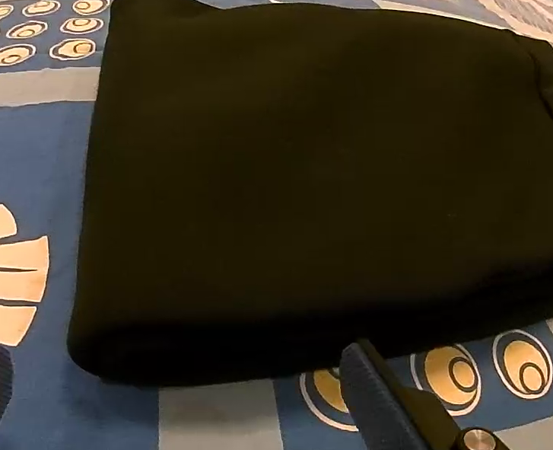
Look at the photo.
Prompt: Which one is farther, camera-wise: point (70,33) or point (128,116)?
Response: Point (70,33)

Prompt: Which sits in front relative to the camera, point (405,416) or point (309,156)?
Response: Point (405,416)

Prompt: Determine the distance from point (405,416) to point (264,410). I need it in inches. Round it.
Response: 3 inches

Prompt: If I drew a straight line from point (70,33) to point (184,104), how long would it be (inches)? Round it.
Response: 8 inches

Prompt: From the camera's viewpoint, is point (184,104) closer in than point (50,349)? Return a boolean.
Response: False

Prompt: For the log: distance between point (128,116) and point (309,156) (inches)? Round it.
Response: 3 inches

